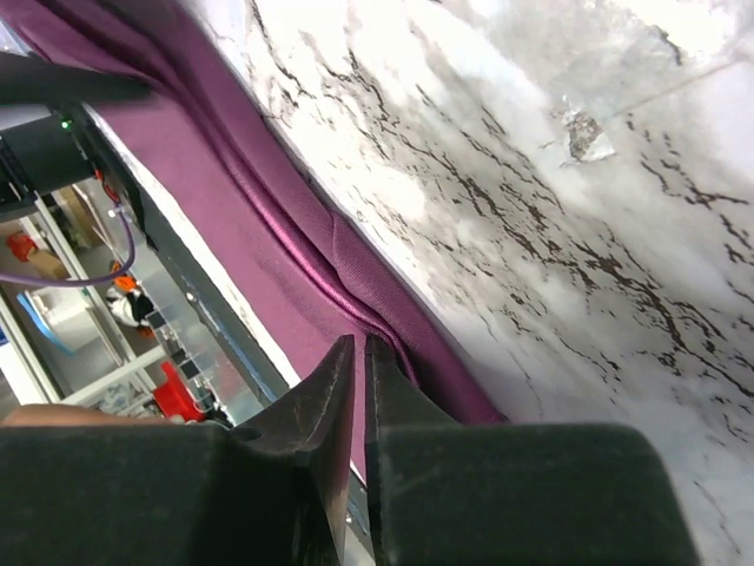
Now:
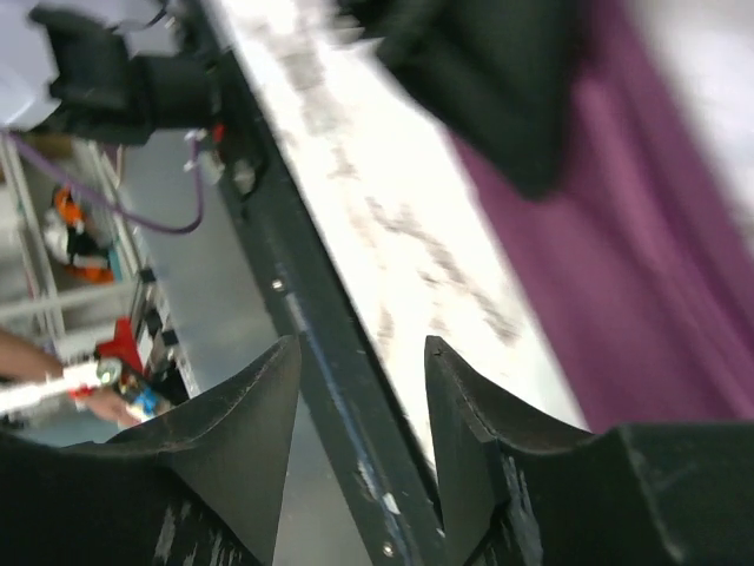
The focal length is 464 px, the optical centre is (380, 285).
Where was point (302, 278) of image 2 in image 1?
[198, 285]
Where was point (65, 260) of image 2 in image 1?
[134, 322]
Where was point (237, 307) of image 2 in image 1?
[196, 326]
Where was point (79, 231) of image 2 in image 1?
[137, 295]
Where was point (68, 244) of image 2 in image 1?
[132, 309]
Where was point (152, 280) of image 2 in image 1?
[164, 322]
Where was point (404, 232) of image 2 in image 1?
hidden
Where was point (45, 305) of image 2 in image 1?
[130, 369]
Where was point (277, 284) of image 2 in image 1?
[190, 296]
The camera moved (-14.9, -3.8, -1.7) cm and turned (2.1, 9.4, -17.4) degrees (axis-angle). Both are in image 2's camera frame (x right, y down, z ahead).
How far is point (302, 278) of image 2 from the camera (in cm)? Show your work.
In image 1: (198, 285)
Lens distortion: small
With the camera's turn undone = (198, 285) rotated by (-2.1, -9.4, 17.4) degrees = (111, 232)
Parallax in x = 111 - 302 = -191 px
Pixels from centre = 111 - 380 = -269 px
Depth = (focal length · move right - pixels from centre · move ahead) / parallax = (464 · (-14.9) - (-269) · (-1.7)) / (-191) = (-6913.6 - 457.3) / (-191) = -7370.9 / (-191) = 38.6 cm
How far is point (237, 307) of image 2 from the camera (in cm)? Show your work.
In image 1: (196, 326)
Lens distortion: small
With the camera's turn undone = (196, 326) rotated by (-2.1, -9.4, 17.4) degrees = (95, 273)
Parallax in x = 95 - 237 = -142 px
Pixels from centre = 95 - 380 = -285 px
Depth = (focal length · move right - pixels from centre · move ahead) / parallax = (464 · (-14.9) - (-285) · (-1.7)) / (-142) = (-6913.6 - 484.5) / (-142) = -7398.1 / (-142) = 52.1 cm
